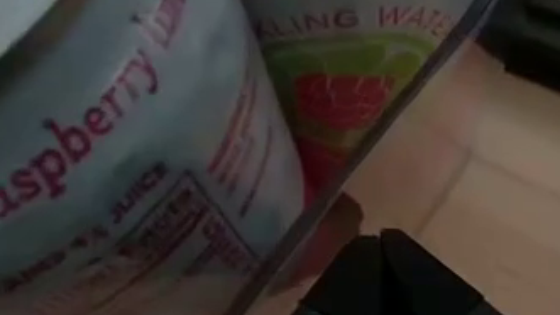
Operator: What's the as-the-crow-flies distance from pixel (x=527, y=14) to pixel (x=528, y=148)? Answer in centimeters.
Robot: 4.8 centimeters
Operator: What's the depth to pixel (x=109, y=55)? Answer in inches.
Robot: Around 3.0 inches.
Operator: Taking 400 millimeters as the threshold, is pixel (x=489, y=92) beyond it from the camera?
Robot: no
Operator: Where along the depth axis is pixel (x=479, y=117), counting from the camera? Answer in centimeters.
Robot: Roughly 17.9 centimeters from the viewpoint.
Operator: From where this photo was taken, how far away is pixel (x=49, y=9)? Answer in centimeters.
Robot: Close to 7.2 centimeters.
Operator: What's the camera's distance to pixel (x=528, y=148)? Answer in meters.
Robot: Roughly 0.170 meters from the viewpoint.
